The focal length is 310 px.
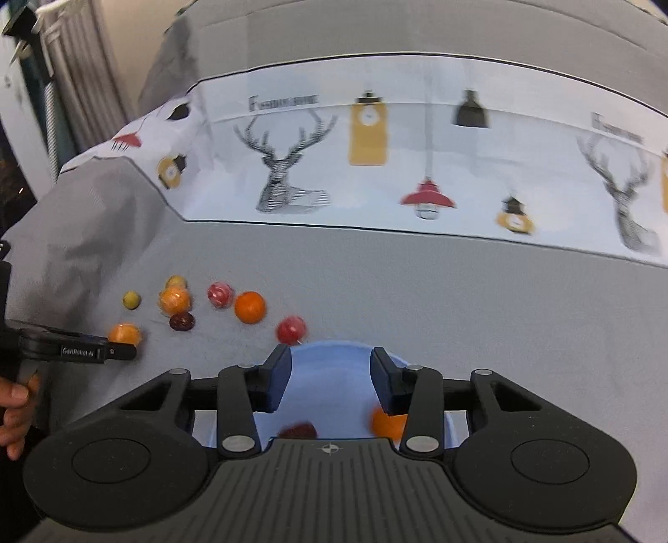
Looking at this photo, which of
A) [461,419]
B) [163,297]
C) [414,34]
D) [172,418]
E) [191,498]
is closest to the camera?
[191,498]

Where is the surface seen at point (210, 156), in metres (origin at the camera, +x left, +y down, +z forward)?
(0.243, -0.250, 0.566)

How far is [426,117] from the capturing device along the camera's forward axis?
1.417ft

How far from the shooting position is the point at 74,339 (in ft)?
0.65

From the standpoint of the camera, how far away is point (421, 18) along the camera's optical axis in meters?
0.36

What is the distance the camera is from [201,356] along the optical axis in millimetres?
322

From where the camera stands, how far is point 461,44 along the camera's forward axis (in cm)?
36.3

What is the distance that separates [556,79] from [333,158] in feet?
1.38

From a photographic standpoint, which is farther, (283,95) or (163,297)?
(283,95)

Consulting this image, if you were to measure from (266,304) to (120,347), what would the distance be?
180 mm

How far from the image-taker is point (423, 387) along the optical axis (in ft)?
0.28

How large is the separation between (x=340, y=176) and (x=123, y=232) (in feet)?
1.20

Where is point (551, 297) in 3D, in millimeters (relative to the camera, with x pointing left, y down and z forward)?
(-266, 20, 310)

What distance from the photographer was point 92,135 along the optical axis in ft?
2.19

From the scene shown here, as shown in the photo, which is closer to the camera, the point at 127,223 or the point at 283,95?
the point at 127,223

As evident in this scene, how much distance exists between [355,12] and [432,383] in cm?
56.3

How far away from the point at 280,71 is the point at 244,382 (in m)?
0.55

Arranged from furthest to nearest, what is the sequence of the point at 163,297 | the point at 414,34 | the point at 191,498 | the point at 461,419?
the point at 414,34, the point at 163,297, the point at 461,419, the point at 191,498

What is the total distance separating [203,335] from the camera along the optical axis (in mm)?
343

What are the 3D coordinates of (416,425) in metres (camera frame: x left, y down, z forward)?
(-0.020, 0.034, 0.065)

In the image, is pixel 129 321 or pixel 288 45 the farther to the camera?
pixel 288 45

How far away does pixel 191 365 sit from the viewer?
0.32m

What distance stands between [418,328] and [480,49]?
17.55 inches
